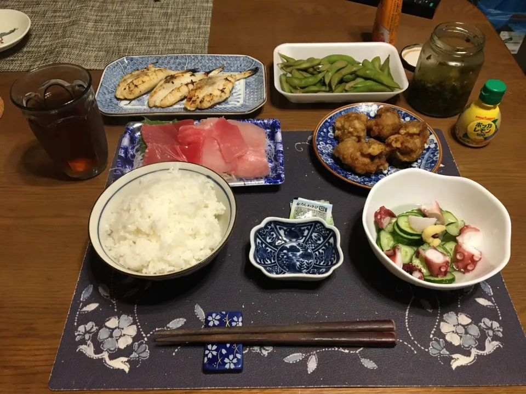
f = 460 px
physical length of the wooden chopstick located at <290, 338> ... 199 mm
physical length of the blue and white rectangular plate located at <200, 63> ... 227 mm
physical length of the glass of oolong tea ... 125 mm
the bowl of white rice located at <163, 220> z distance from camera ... 413 mm
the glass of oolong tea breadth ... 72 mm
